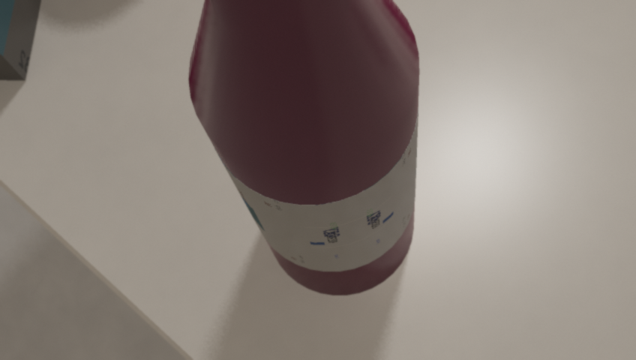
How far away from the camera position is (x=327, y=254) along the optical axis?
0.279 m

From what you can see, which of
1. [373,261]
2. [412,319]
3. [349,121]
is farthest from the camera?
[412,319]

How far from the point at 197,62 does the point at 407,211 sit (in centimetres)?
11.0

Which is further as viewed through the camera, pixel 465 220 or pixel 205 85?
pixel 465 220

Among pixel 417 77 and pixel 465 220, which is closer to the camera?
pixel 417 77

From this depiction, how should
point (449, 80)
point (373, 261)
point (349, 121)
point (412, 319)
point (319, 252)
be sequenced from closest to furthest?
point (349, 121) → point (319, 252) → point (373, 261) → point (412, 319) → point (449, 80)

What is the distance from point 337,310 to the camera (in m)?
0.337

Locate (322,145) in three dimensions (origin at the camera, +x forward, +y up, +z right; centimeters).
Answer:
(20.2, 0.8, 0.1)

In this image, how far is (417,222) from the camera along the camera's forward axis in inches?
13.62

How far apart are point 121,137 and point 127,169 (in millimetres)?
16

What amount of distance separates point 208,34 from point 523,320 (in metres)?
0.193

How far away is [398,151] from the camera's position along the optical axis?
0.743 ft

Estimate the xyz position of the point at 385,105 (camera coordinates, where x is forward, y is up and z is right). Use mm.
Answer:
(203, 18, 16)

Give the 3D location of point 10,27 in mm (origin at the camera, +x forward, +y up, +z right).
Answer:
(370, 66, -133)

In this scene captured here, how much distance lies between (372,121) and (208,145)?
0.571 ft

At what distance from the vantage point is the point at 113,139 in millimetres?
372

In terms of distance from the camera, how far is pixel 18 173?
14.59 inches

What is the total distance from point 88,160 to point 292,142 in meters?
0.193

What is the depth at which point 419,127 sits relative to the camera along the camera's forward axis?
36.0 cm

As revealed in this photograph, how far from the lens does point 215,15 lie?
0.597 feet

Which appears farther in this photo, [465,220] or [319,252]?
[465,220]

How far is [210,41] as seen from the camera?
190mm

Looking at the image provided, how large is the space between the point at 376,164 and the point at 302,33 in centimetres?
5.6
